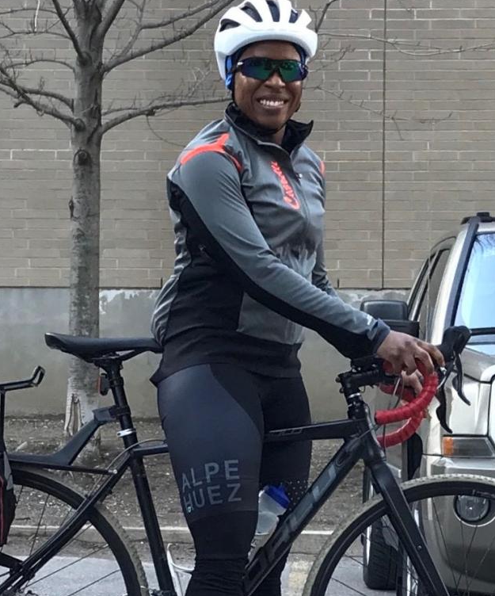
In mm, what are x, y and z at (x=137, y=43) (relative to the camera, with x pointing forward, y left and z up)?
(13418, 979, 2257)

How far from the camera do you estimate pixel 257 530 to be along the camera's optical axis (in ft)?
13.3

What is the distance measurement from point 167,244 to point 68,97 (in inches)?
61.9

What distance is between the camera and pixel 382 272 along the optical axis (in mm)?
13491

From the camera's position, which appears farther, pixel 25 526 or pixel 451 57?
pixel 451 57

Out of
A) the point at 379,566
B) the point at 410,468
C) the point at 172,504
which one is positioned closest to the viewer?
the point at 379,566

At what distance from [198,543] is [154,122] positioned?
9741 mm

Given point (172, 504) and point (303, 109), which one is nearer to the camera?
point (172, 504)

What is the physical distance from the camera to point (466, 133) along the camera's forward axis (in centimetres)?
1346

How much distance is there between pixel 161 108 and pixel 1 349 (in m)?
3.56

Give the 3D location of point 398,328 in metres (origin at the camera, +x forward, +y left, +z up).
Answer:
(5.39, -0.54, -0.11)

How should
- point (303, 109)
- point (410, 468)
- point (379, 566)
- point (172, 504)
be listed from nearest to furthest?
point (379, 566)
point (410, 468)
point (172, 504)
point (303, 109)

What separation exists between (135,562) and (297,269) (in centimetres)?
91

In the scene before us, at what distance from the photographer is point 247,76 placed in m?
3.98

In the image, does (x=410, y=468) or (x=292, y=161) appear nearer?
(x=292, y=161)

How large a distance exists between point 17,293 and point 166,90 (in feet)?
7.32

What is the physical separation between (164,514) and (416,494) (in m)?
5.09

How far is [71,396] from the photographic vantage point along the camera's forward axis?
10.6m

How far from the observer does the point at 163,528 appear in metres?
8.44

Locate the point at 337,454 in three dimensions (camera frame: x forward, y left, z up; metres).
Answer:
(4.12, -0.25, -0.43)

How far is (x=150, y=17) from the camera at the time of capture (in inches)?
526

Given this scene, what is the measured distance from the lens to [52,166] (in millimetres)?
13350

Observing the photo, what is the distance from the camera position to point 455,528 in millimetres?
4105
